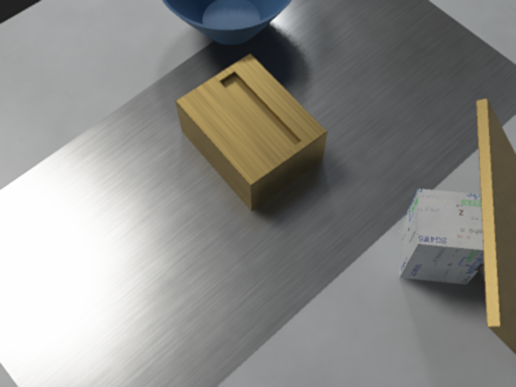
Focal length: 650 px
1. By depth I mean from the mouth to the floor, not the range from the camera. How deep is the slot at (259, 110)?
0.6 centimetres
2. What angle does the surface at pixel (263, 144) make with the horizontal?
0 deg
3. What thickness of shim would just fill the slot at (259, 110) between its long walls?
1.6 centimetres
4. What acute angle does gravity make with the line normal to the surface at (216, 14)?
0 deg
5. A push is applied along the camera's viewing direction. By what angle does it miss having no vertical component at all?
64 deg
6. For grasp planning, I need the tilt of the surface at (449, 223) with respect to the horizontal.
0 deg
